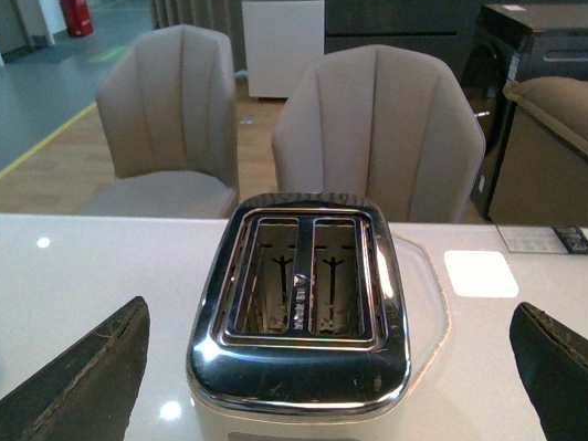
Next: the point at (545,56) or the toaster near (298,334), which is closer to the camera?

the toaster near (298,334)

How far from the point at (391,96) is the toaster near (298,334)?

89.0 cm

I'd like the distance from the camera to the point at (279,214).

43.1 cm

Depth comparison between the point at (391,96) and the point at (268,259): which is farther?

the point at (391,96)

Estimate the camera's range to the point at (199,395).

27.8 cm

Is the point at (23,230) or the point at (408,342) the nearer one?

the point at (408,342)

